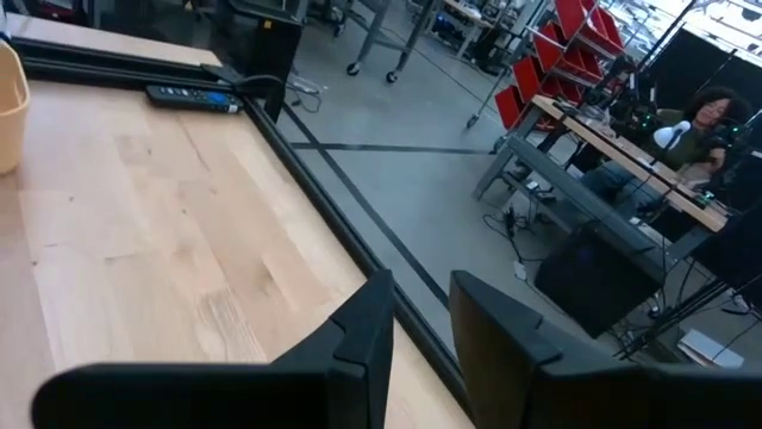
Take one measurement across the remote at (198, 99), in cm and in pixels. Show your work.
Real size ~ 13.4 cm
Opposite edges: (148, 95), (242, 104)
Size in pixels = sqrt((242 - 148)**2 + (104 - 95)**2) = 94 px
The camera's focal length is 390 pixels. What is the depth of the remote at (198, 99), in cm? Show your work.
Depth = focal length * real size / size in pixels = 390 * 13.4 / 94 = 55.6 cm
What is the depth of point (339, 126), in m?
2.778
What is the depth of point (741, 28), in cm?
276.7
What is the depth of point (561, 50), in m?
3.452
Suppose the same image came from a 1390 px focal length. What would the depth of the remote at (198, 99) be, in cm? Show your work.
Depth = focal length * real size / size in pixels = 1390 * 13.4 / 94 = 198.1 cm
